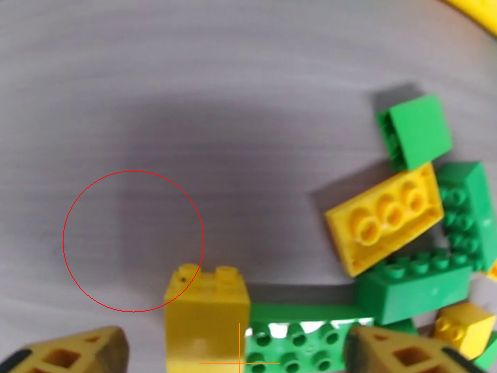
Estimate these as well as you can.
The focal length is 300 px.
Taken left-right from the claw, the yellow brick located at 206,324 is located 11 mm left.
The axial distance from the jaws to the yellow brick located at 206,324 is 11 mm.
